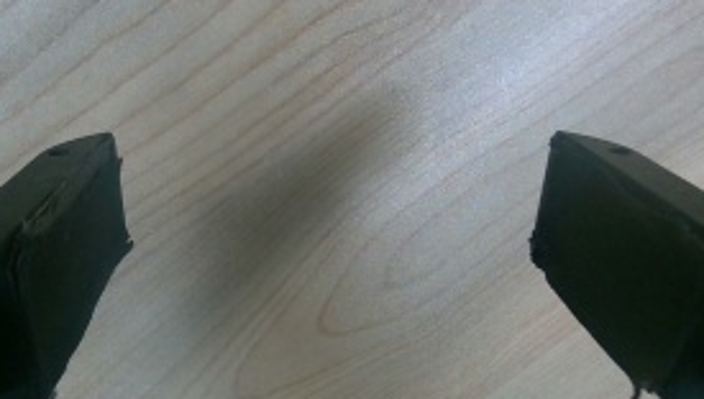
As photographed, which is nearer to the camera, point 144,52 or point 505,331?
point 144,52

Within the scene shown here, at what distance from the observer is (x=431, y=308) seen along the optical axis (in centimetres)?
15.6

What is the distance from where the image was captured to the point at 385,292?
0.499ft

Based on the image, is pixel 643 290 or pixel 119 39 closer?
pixel 643 290

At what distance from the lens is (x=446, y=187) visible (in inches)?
5.84

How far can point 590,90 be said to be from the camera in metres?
0.15

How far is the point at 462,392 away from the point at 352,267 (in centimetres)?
5.0

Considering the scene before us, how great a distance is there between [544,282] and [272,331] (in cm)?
7.6

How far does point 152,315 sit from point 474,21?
0.11m

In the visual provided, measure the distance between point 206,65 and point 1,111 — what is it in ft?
0.17

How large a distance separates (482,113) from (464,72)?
12 mm

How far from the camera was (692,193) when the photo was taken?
0.279ft

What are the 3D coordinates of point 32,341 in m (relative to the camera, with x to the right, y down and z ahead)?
(-0.042, 0.019, 0.070)

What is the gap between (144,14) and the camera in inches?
4.92

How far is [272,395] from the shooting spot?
0.503 ft

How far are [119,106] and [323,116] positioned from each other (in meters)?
0.05

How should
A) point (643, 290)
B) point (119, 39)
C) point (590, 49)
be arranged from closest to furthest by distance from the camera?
point (643, 290), point (119, 39), point (590, 49)

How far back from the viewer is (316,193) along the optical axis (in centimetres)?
14.2

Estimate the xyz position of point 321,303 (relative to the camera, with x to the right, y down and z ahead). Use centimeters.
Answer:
(-0.9, 2.8, 15.0)

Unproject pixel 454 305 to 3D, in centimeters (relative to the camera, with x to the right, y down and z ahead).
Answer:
(2.7, 2.9, 15.7)

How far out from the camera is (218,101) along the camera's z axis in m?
0.13

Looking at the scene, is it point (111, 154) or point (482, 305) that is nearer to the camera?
point (111, 154)

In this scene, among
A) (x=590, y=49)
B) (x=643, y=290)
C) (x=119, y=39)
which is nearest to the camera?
(x=643, y=290)
